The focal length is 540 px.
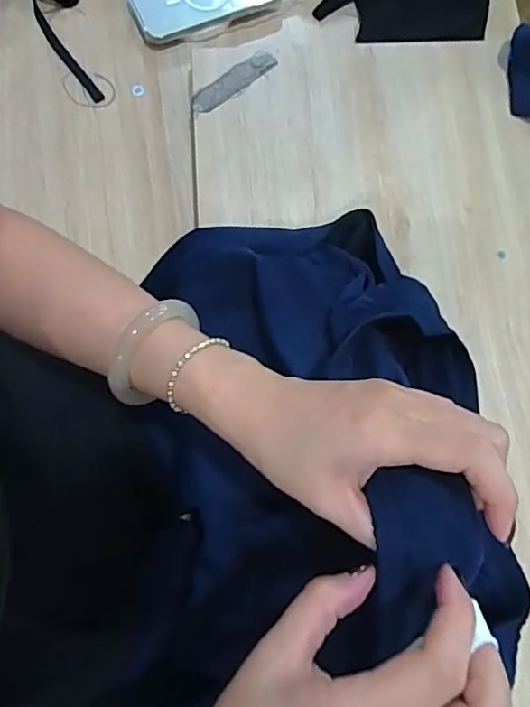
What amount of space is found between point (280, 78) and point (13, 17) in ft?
1.02

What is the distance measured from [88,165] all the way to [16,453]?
11.53 inches

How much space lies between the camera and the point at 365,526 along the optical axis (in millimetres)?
254

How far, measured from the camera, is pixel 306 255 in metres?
0.46

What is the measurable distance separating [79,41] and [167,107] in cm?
12.5

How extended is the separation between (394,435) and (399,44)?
1.571ft

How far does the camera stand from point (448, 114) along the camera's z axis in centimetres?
51.6

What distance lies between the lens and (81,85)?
1.825 feet

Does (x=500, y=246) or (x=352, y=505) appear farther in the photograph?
(x=500, y=246)

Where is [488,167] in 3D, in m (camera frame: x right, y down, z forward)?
(0.219, -0.184, 0.508)

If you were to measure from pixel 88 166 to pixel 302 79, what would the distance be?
236 millimetres

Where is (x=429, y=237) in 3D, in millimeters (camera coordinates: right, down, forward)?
(156, -112, 499)

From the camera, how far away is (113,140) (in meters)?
0.55

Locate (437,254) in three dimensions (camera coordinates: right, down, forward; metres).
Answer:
(0.163, -0.095, 0.497)

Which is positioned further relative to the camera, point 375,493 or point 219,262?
point 219,262

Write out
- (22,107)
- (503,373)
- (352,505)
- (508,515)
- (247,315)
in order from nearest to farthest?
(508,515) < (352,505) < (247,315) < (503,373) < (22,107)

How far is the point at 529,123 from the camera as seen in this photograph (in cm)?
52.3

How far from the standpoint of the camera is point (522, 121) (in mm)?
523

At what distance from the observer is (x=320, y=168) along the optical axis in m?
0.51

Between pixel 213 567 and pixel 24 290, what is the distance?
0.25 meters

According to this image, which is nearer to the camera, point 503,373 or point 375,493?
point 375,493

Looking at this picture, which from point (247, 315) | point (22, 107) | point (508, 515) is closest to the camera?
point (508, 515)

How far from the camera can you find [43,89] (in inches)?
21.53
